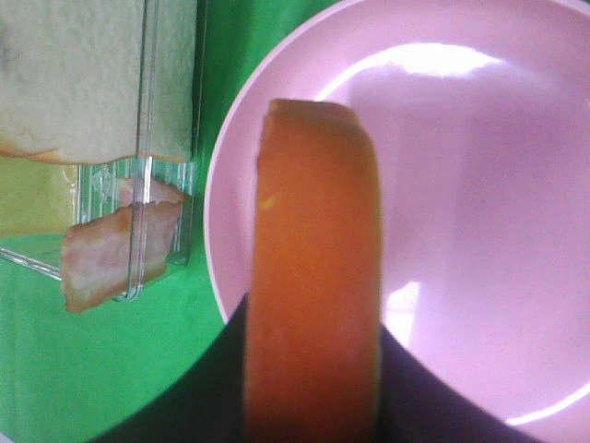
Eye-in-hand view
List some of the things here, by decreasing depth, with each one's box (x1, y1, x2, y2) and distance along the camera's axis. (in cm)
- ham slice: [118, 177, 185, 207], 25.5 cm
- clear plastic container: [0, 0, 206, 299], 22.4 cm
- ham slice: [61, 201, 182, 312], 20.0 cm
- pink plate: [205, 0, 590, 443], 18.4 cm
- white bread slice: [0, 0, 196, 163], 18.3 cm
- white bread slice: [243, 100, 381, 442], 6.4 cm

